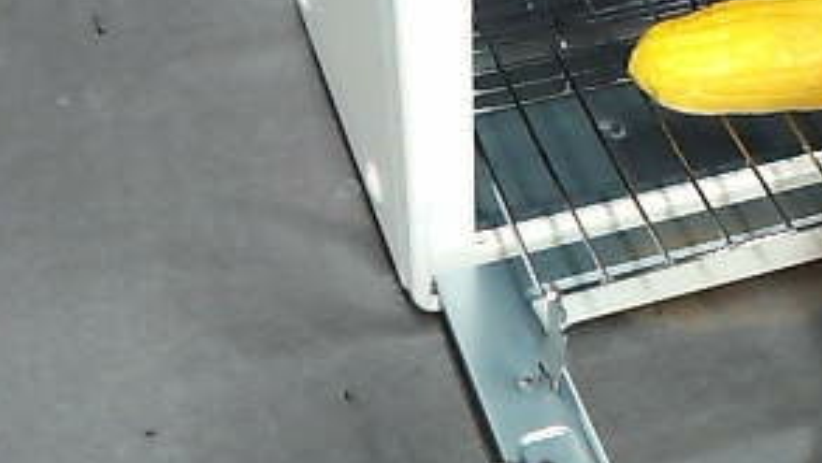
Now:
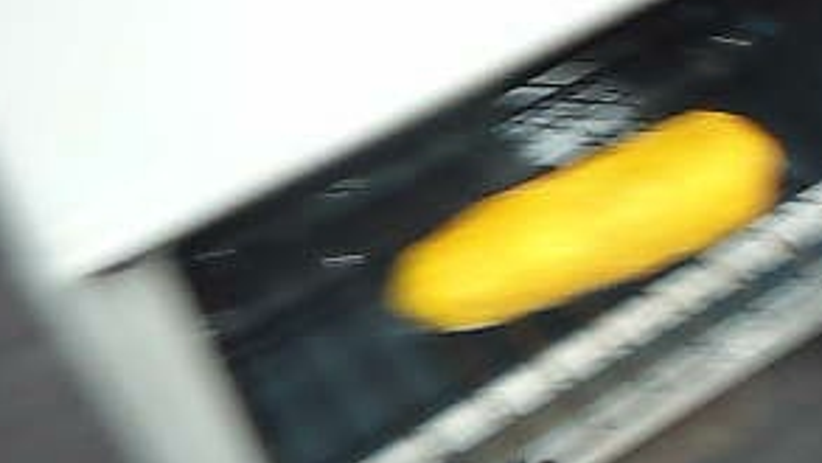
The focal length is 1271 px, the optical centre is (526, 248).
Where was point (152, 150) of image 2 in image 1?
out of view
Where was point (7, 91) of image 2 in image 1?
out of view
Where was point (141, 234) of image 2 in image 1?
out of view
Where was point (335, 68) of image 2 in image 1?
out of view
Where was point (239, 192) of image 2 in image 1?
out of view
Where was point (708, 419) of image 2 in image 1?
out of view
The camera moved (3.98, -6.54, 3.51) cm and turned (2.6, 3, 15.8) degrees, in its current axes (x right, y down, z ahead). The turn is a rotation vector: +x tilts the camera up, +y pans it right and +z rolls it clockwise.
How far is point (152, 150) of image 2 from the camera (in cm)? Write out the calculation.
In image 1: out of view, so can't triangulate
Estimated depth ≈ 33.7 cm
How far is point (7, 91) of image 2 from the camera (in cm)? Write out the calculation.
In image 1: out of view, so can't triangulate
Estimated depth ≈ 36.3 cm
